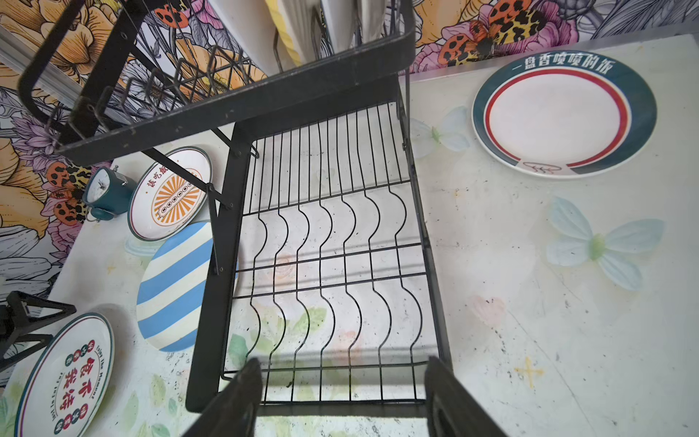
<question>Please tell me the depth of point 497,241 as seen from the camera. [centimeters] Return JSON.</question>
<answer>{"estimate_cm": 30.8}</answer>
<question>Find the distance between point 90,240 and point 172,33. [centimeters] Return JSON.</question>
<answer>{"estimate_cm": 43.8}</answer>
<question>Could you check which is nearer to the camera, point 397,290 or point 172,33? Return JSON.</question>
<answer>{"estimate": "point 397,290"}</answer>
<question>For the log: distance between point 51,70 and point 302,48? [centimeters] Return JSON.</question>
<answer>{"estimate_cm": 78.1}</answer>
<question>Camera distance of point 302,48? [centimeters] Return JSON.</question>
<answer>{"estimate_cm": 13.0}</answer>
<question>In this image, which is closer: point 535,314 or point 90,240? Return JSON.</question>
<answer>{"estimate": "point 535,314"}</answer>
